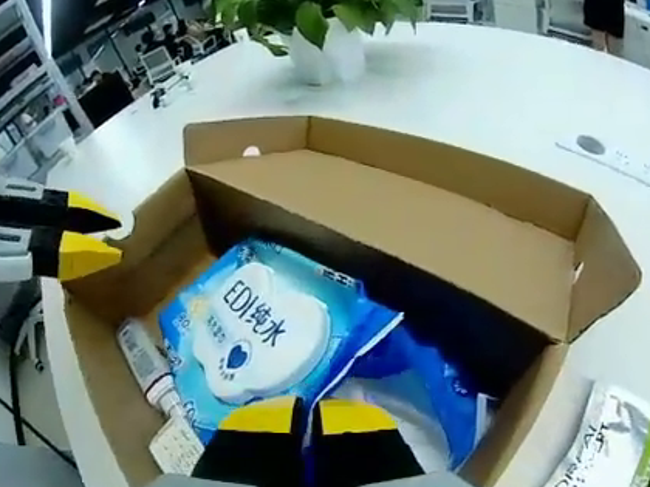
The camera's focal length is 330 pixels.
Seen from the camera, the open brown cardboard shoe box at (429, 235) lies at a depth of 16.8 centimetres.
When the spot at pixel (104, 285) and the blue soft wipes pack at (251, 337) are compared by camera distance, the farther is the spot at pixel (104, 285).
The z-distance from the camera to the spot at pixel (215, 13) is 44.6 centimetres.
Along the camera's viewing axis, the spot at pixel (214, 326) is 17.6 centimetres out.
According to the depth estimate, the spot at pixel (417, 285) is 13.9 centimetres from the camera.
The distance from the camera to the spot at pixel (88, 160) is 81.0 centimetres.
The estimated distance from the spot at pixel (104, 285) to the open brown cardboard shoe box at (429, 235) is 25.7 centimetres.
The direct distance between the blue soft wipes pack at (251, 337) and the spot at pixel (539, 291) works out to 14.1 centimetres.
